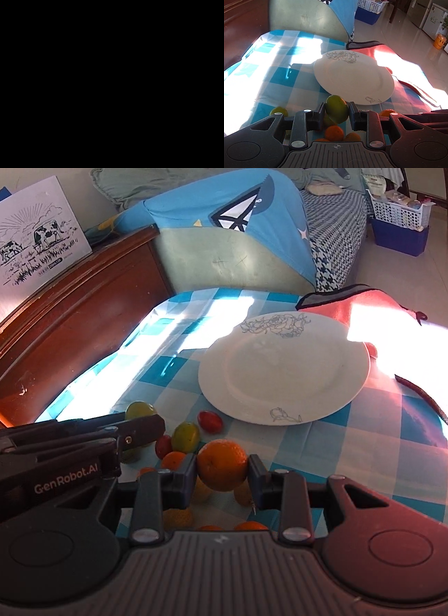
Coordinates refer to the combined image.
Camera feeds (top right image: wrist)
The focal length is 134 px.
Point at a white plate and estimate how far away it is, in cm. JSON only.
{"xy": [353, 74], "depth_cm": 33.9}
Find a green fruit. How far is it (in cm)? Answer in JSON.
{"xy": [336, 108], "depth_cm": 14.0}
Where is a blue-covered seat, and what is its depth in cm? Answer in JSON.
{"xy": [310, 2], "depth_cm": 40.1}
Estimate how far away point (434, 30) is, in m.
2.099
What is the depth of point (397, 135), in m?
0.070
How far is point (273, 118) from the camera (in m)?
0.087
